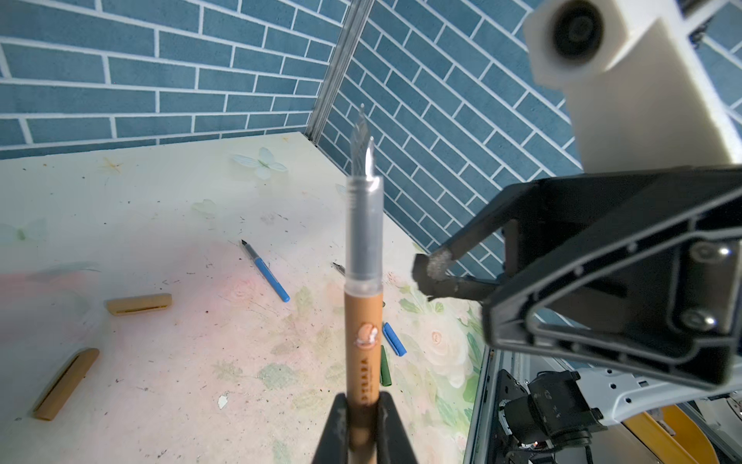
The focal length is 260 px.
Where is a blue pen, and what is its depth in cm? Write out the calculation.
Pixel: (251, 252)
Opposite edges: (242, 240), (287, 301)
Size in the image = √((287 - 242)² + (301 - 240)²) = 76 px
Physical size ≈ 12.2 cm
Depth = focal length · physical size / size in the image = 260 · 12.2 / 76 = 41.7 cm
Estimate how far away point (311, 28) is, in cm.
55.5
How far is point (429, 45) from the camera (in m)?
0.576
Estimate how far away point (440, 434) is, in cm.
39.7
